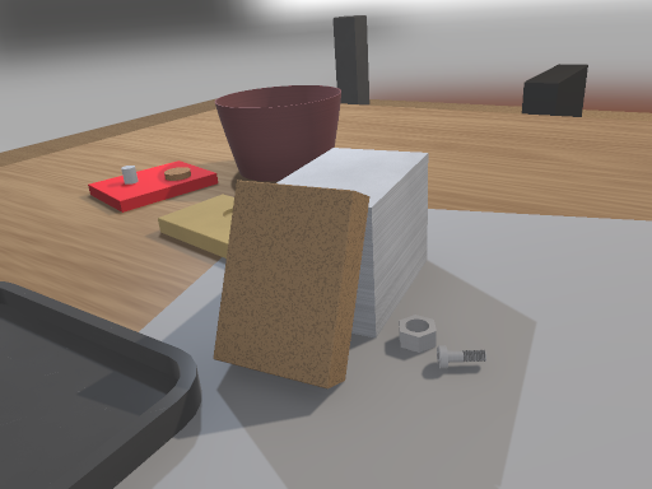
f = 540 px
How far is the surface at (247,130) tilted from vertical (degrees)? approx. 11°
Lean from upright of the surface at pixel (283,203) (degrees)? approx. 27°
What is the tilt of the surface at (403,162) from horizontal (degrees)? approx. 0°
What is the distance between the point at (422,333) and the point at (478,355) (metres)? approx. 0.031m
